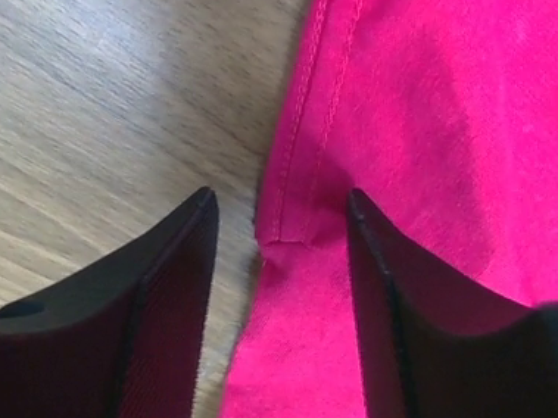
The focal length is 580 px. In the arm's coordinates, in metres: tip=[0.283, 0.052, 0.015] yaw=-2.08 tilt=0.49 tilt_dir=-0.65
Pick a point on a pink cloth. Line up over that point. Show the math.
Pink cloth: at (532, 66)
Where the gripper would land: (277, 199)
Error right in the picture ≈ 0.063 m
Error up in the picture ≈ 0.035 m
Picture right, in the arm's axes = (cos(yaw), sin(yaw)) = (cos(-2.08), sin(-2.08)) = (-0.487, -0.873)
Picture up, in the arm's axes = (-sin(yaw), cos(yaw)) = (0.873, -0.487)
Move = error right · picture right + error up · picture up = 0.063 · (-0.487, -0.873) + 0.035 · (0.873, -0.487) = (0.000, -0.072) m
Target = tip + move = (0.283, 0.052) + (0.000, -0.072) = (0.283, -0.020) m
Distance to move = √(0.000² + (-0.072)²) = 0.072 m
Lined up already (within 0.02 m)? 0.072 ≥ 0.02, so no
